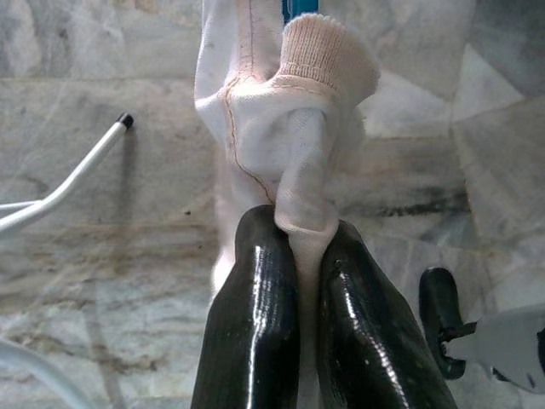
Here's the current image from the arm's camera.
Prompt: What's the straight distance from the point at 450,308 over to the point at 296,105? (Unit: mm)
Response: 674 millimeters

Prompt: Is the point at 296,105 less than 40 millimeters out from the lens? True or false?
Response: false

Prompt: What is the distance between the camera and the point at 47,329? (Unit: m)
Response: 0.641 meters

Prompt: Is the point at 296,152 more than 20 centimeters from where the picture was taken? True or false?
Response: false

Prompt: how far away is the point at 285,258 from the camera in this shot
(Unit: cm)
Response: 6.7 centimeters

